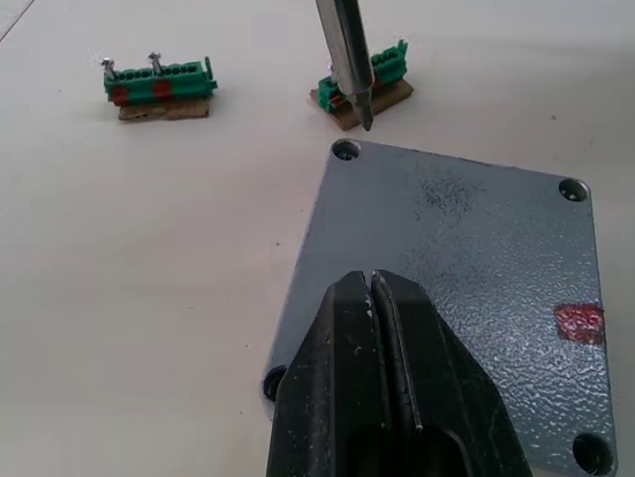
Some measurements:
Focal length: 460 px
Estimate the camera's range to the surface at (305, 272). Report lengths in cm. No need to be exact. 10
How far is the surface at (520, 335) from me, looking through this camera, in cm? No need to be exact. 10
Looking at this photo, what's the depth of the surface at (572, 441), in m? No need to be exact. 0.08
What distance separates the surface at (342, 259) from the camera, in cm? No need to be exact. 11
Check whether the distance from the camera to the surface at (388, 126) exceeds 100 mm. yes
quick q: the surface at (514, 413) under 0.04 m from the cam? no
